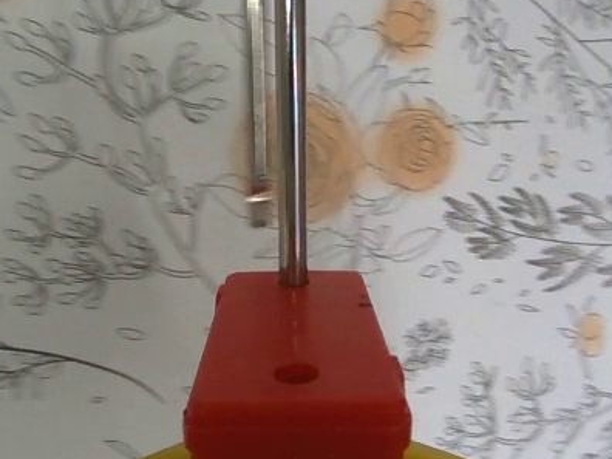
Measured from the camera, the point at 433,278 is 0.201 m away.
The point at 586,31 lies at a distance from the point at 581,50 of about 0.007 m.
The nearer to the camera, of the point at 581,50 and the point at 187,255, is the point at 187,255.
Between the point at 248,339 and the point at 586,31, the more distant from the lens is the point at 586,31.
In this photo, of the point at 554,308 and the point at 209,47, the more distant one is the point at 554,308.
